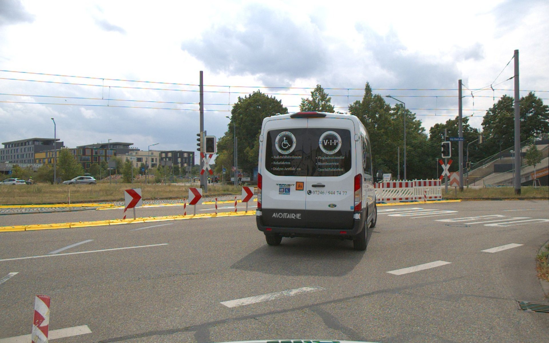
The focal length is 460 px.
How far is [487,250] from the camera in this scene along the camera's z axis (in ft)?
28.8

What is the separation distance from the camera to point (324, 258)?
8.04 metres

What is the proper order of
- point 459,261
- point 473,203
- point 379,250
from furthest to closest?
point 473,203, point 379,250, point 459,261

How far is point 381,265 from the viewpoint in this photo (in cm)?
741

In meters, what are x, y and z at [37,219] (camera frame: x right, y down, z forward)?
(-7.10, 1.42, 13.54)

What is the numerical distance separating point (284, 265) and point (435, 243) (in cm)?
386

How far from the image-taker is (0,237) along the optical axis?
1004 cm

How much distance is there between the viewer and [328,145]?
800cm

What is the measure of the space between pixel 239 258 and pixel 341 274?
187cm

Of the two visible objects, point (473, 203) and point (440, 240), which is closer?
point (440, 240)

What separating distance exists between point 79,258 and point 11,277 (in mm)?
1503

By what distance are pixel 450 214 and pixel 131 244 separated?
11.5 meters

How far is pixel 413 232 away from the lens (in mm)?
11199

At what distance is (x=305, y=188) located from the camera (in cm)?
801

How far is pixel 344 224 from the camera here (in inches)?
309

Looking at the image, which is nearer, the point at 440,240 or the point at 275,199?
the point at 275,199

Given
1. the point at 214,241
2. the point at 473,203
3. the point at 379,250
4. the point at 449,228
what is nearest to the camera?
the point at 379,250

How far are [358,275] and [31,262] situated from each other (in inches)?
204

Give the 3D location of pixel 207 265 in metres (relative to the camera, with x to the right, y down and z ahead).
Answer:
(-1.12, 1.44, 7.25)

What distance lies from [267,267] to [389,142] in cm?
4898

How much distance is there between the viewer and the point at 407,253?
27.9 feet

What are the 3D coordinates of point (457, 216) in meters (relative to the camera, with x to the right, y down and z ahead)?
(6.09, 1.56, 15.71)

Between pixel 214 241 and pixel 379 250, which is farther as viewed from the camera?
pixel 214 241
